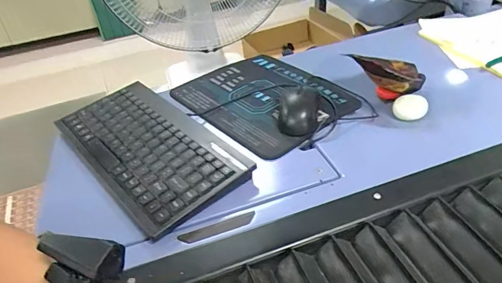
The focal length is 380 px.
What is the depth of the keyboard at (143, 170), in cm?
51.7
